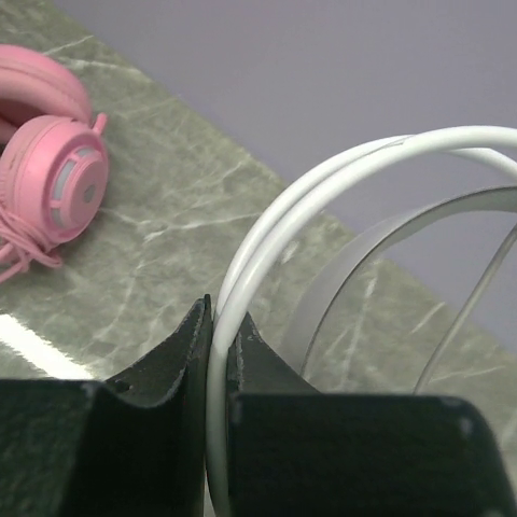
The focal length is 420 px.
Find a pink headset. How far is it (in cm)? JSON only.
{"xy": [12, 96], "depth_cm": 32.0}
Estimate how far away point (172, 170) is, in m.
0.448
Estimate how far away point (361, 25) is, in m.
0.324
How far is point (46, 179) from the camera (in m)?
0.300
